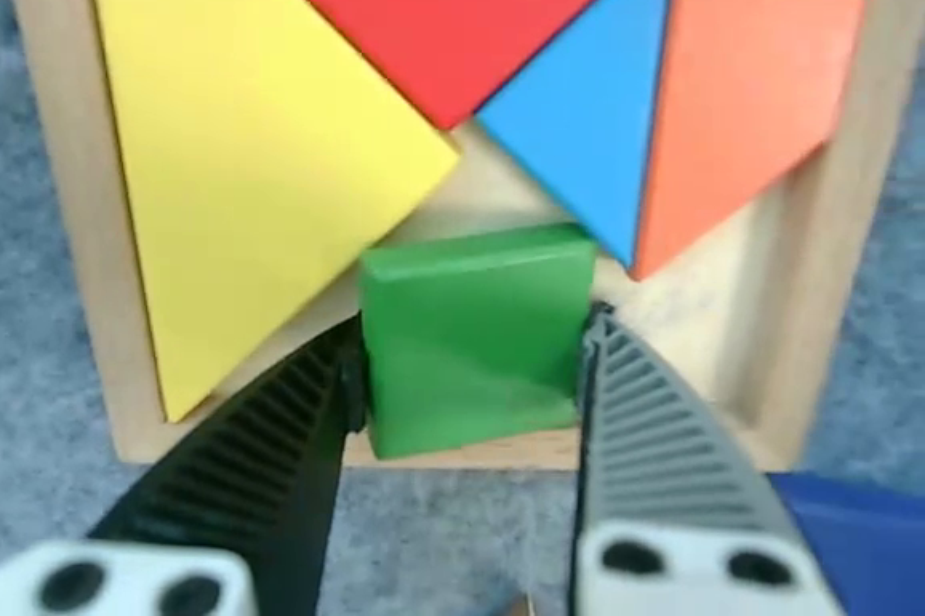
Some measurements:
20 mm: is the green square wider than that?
Yes.
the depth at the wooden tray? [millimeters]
101 mm.
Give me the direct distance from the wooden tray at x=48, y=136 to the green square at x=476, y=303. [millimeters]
65 mm.
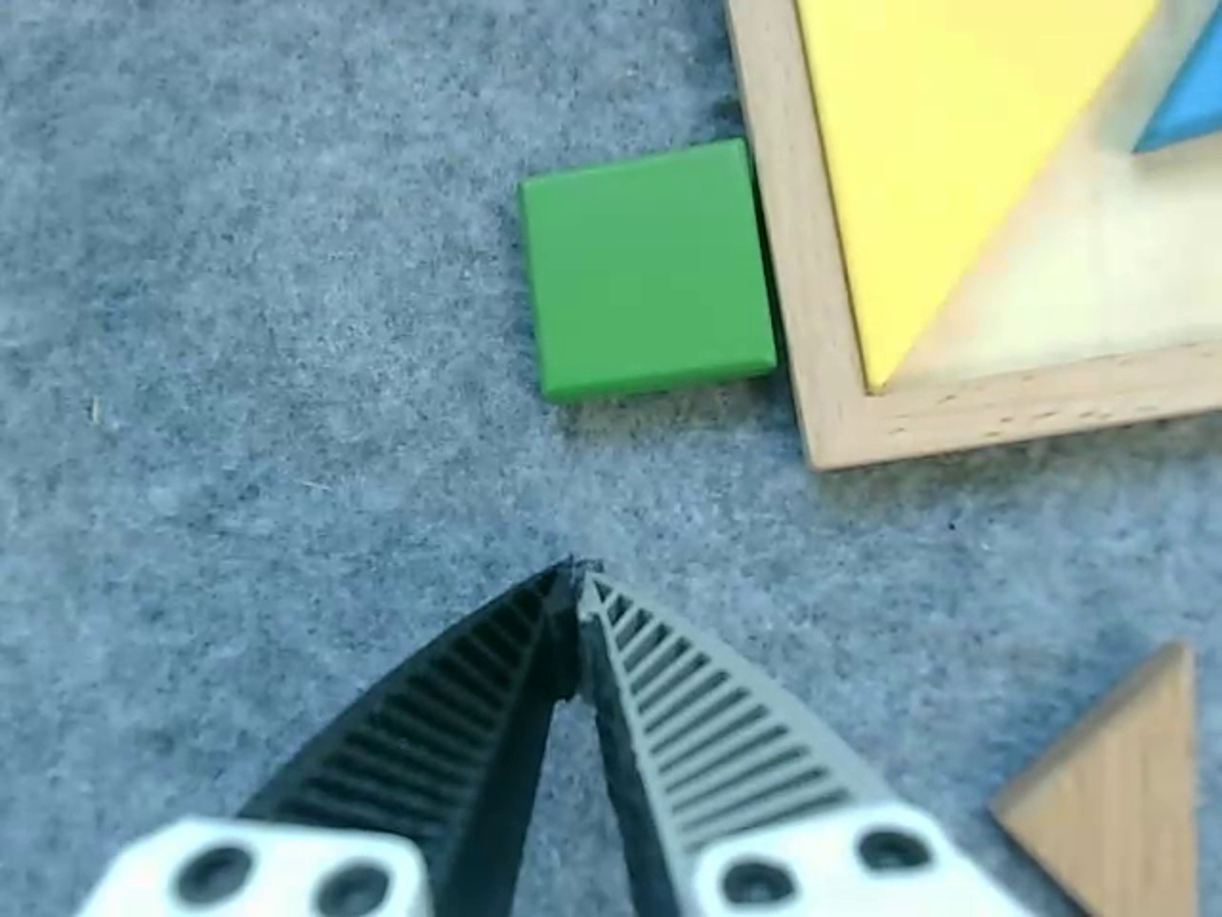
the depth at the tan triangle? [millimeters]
113 mm.
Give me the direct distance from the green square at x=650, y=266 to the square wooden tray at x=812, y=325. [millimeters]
24 mm.
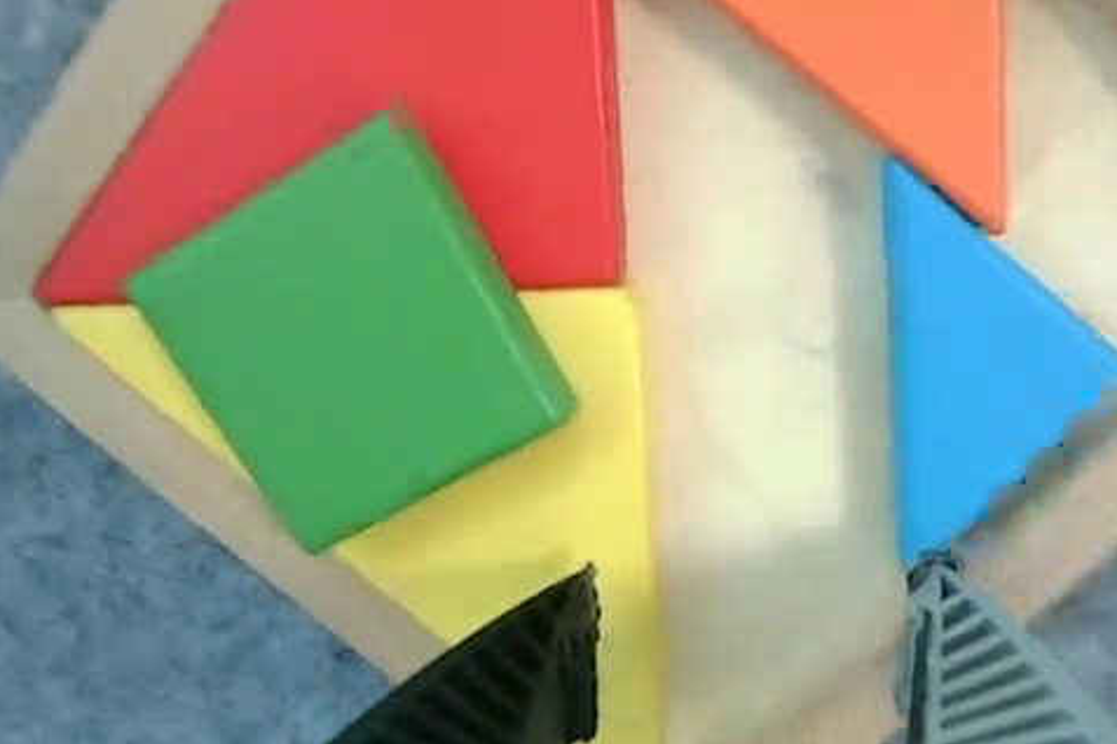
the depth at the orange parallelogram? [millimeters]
102 mm.
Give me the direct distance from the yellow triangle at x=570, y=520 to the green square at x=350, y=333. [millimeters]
32 mm.
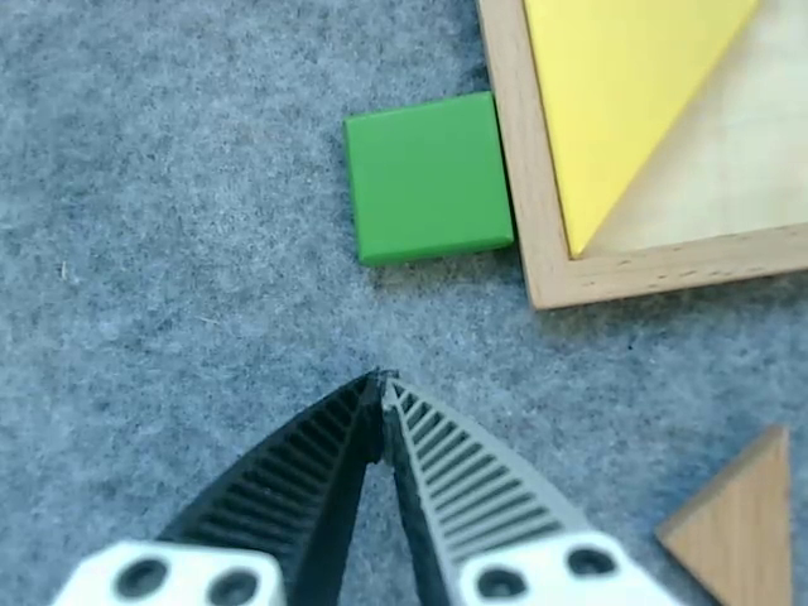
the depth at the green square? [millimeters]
123 mm.
